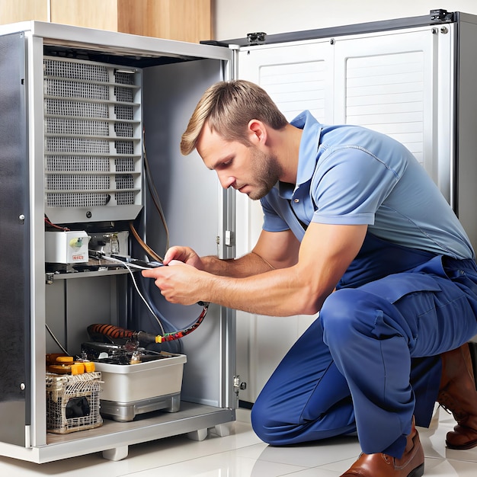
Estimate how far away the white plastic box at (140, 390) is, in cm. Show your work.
Edge pixels: (94, 362), (186, 361)
Real size ≈ 27.1 cm
Size in the image = √((186 − 94)² + (362 − 361)²) = 92 px
Focal length ≈ 840 px
Depth = focal length × real size / size in the image = 840 × 27.1 / 92 = 247.4 cm
